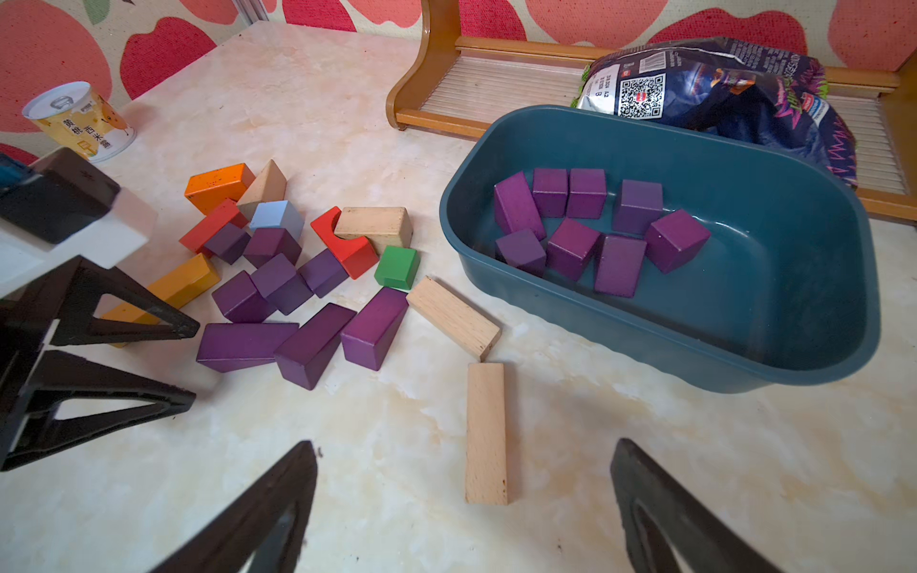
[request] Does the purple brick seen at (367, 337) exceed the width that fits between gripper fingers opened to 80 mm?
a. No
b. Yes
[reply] a.
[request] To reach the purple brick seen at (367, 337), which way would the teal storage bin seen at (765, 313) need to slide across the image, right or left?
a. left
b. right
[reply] a.
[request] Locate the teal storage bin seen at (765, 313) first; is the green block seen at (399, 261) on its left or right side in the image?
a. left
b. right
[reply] a.
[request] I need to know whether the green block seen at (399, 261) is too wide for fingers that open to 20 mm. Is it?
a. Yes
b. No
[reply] a.
